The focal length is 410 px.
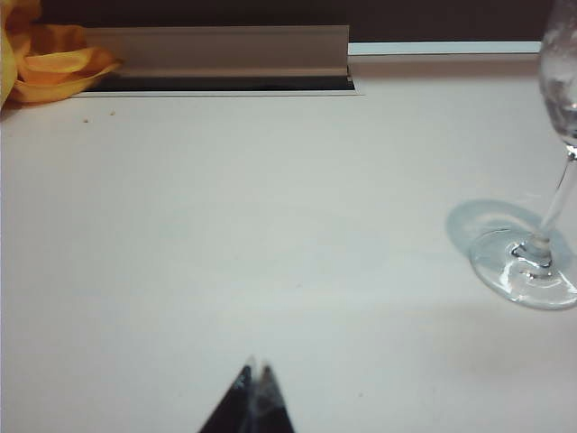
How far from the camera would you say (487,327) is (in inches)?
9.60

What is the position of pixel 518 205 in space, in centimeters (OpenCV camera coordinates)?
(18.3, -1.0, 33.8)

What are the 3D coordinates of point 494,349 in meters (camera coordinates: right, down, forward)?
(0.112, 0.075, 0.233)

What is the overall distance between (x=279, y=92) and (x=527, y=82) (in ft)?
1.085

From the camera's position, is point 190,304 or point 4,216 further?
point 4,216

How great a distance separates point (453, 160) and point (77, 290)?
33.5cm

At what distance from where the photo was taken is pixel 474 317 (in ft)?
0.820

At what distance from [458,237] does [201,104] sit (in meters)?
0.340

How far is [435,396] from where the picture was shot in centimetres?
21.2

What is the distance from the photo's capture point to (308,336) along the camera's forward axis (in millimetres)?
240

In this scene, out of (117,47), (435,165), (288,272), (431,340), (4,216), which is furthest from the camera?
(117,47)

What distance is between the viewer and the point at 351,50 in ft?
2.050

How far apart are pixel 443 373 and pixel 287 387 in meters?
0.084

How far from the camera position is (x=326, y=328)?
9.61 inches

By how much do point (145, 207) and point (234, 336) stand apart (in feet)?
0.507

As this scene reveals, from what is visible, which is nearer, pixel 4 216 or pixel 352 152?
pixel 4 216

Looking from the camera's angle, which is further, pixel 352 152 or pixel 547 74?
pixel 352 152

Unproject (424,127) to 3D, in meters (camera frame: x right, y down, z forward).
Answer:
(0.140, -0.098, 0.448)

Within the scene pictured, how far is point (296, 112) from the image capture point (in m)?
0.481

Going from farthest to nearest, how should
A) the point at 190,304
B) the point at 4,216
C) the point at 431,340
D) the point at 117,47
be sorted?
the point at 117,47 > the point at 4,216 > the point at 190,304 > the point at 431,340

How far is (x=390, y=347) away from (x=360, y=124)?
28.4 centimetres

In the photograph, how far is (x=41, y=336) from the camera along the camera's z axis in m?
0.241

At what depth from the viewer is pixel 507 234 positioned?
0.303 m
